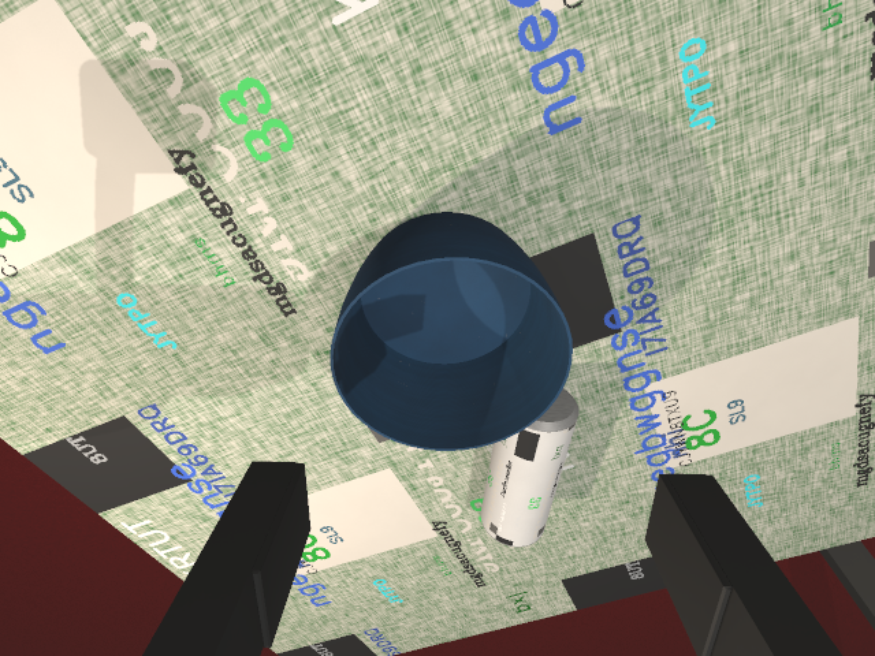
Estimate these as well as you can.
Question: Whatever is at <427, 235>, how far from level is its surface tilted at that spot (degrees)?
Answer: 85

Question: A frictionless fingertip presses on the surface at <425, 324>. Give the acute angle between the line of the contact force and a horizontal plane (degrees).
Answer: 90

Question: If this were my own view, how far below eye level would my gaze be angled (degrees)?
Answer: 56

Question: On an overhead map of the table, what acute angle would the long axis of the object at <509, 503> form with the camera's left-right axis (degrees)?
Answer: 86

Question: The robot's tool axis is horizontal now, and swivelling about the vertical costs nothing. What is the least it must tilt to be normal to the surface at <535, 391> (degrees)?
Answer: 3

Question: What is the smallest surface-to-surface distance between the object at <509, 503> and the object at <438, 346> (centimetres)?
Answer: 2.2

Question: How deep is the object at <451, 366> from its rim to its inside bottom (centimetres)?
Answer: 7.2

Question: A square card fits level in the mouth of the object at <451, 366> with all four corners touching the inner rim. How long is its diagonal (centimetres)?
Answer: 12.3

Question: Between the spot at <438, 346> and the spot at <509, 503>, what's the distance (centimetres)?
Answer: 13.1

